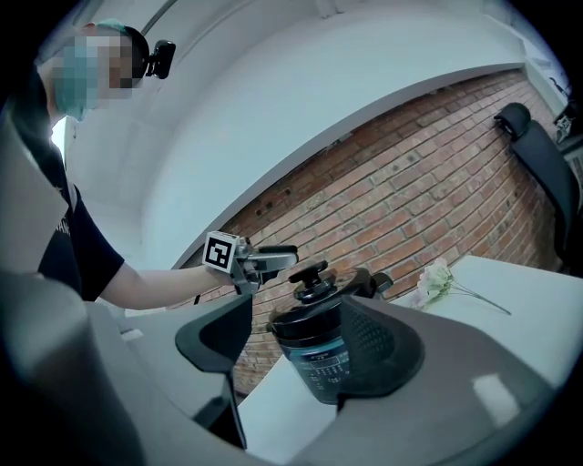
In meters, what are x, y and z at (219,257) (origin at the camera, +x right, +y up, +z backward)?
(-0.142, -0.049, -0.242)

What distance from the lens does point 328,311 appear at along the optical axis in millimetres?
179

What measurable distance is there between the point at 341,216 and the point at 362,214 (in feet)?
0.27

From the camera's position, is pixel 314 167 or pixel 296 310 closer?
pixel 296 310

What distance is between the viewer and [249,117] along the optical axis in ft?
1.96

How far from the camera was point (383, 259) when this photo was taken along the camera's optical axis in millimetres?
462

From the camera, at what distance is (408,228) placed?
42.5cm

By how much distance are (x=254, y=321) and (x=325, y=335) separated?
2.352ft

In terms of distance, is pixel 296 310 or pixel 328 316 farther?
pixel 296 310

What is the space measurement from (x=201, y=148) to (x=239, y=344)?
3.780 feet

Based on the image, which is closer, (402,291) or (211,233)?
(211,233)

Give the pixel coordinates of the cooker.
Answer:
(313, 364)

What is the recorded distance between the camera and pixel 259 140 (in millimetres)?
554

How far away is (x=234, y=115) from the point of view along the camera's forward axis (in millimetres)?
656

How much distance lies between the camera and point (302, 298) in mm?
253

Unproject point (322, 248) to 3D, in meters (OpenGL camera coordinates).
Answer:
(0.120, -0.070, -0.563)

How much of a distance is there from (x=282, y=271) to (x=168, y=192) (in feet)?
4.34

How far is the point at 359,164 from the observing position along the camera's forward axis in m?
0.51
